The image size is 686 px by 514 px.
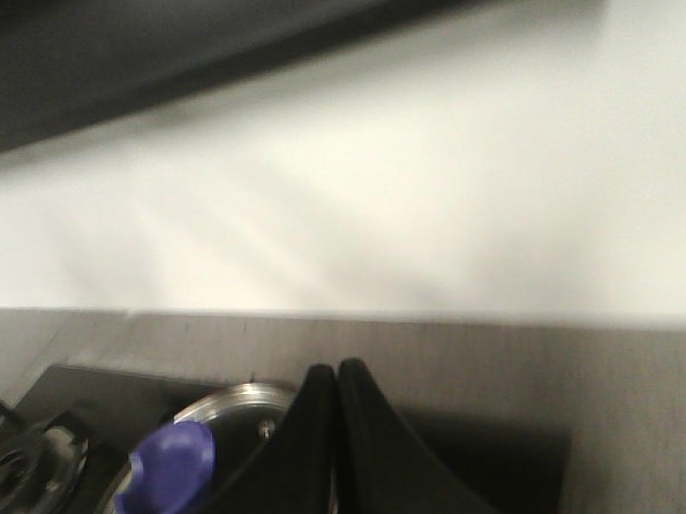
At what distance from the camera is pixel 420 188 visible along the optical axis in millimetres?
473

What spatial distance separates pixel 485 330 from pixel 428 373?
0.069m

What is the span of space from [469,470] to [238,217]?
1.033ft

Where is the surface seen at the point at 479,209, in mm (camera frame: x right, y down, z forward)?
(113, -40, 470)

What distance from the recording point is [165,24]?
1.240 feet

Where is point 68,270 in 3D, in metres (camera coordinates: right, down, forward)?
(-0.359, 0.017, 0.744)

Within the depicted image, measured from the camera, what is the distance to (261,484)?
71mm

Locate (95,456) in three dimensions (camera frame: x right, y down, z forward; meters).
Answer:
(-0.282, 0.228, 0.651)

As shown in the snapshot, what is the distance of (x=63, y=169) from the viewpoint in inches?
23.40

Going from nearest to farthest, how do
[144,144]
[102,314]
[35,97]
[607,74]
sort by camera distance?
[607,74], [35,97], [144,144], [102,314]

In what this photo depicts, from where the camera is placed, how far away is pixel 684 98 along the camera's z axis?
358 mm

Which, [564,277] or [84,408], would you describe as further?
[84,408]

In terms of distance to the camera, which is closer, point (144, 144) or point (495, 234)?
point (495, 234)

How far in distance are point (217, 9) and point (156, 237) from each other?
33.0 cm

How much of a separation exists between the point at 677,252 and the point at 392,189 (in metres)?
0.227

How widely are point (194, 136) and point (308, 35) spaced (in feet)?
0.678

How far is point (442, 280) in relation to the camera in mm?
545

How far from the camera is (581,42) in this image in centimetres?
35.3

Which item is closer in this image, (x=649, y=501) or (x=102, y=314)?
(x=649, y=501)

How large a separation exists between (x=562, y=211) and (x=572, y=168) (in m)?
0.042

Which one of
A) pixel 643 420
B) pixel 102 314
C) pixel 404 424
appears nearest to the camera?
pixel 404 424

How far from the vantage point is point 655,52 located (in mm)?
344

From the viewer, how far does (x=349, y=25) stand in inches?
12.77
